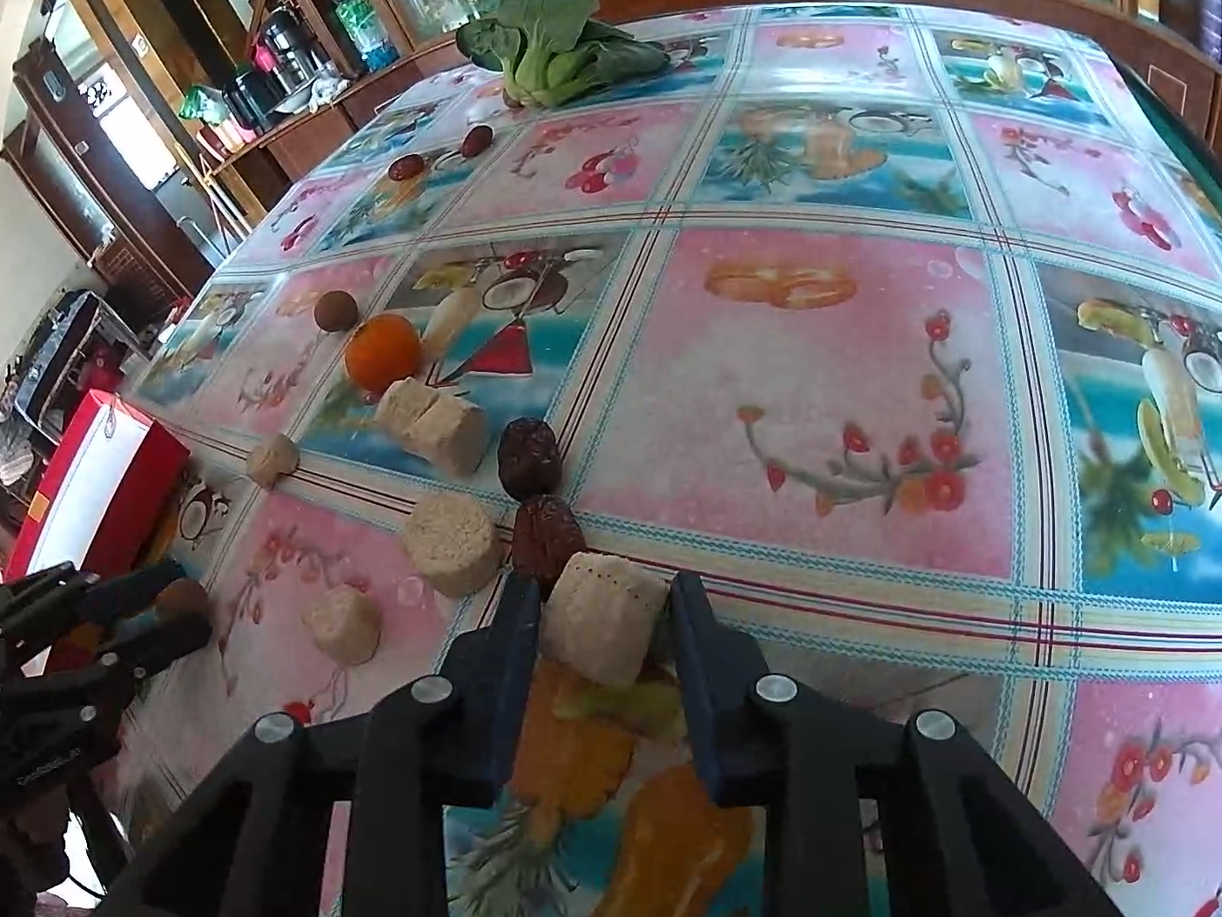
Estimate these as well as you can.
Q: What's the pale cut chunk at x=601, y=612's width? A rough figure will do.
A: 24 millimetres.
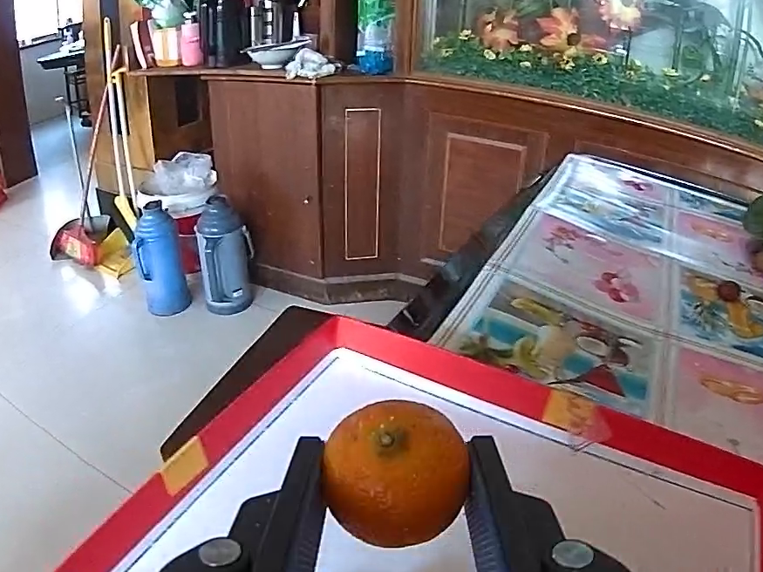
Q: What's the orange at x=395, y=469's width? A rough figure will do.
A: 30 millimetres.
